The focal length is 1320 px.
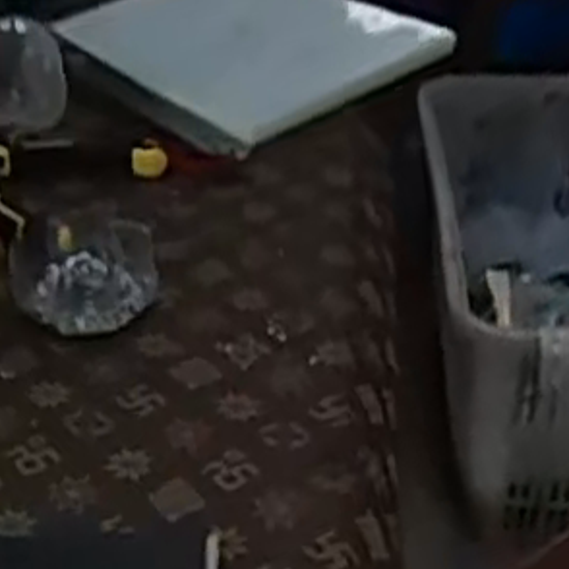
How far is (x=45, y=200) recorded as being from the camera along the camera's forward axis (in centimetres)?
78.5

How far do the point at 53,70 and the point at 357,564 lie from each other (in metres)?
0.437

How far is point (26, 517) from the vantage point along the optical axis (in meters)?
0.562

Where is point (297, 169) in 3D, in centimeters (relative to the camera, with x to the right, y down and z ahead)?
(0.8, -7.4, 86.3)

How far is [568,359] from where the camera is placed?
1.435 metres

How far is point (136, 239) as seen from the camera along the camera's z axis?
29.78 inches

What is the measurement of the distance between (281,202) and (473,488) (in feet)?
2.635

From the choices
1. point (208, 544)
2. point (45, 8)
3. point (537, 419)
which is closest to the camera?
point (208, 544)

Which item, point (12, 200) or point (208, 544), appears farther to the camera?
point (12, 200)

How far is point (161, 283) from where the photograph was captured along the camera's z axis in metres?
0.743

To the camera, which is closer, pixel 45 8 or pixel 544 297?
pixel 45 8

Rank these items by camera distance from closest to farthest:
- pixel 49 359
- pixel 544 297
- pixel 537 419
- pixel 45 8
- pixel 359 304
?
pixel 49 359 < pixel 359 304 < pixel 45 8 < pixel 537 419 < pixel 544 297

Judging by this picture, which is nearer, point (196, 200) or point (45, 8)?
point (196, 200)

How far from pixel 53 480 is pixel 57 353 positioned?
10.0cm

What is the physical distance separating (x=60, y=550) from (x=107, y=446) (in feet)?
0.228

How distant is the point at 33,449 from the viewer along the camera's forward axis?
0.605m

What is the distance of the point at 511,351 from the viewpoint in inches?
57.55

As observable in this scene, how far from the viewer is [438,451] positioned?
1.511 meters

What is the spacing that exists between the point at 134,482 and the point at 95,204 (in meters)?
0.254

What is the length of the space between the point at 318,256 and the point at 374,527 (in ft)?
0.712

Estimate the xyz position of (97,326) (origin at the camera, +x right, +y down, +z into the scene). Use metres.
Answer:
(-0.097, 0.021, 0.682)

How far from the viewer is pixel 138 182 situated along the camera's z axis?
827 millimetres

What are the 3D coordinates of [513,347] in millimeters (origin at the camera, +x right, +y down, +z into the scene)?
(251, 70, 1470)
